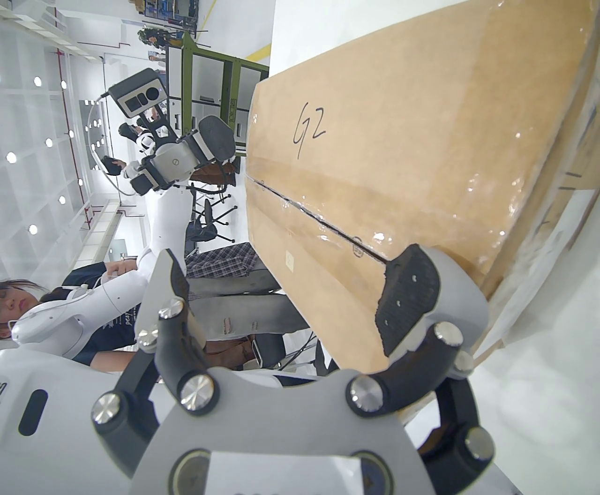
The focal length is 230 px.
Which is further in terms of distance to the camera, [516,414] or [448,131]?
[516,414]

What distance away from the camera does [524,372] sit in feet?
0.627

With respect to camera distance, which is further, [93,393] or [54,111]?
[54,111]

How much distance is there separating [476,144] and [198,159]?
12.93 inches

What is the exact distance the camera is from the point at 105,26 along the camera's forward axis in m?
4.182

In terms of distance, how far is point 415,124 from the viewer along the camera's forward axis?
0.313 feet

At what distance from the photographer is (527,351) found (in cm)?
18.9

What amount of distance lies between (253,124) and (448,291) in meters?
0.309

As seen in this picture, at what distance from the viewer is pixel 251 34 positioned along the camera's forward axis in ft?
7.721

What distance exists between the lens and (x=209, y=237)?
142.29 inches

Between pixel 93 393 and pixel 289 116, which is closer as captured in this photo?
pixel 289 116

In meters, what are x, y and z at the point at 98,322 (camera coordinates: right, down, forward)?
(-0.469, 0.202, 0.519)

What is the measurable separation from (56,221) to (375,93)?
22.283ft

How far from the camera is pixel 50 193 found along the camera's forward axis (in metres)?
4.477

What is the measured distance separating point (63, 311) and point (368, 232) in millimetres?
685

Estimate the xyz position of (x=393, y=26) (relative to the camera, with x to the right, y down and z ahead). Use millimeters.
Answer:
(50, -105, 101)

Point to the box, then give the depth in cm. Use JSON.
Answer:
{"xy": [397, 140], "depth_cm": 10.4}

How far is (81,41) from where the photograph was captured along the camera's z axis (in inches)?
166.87
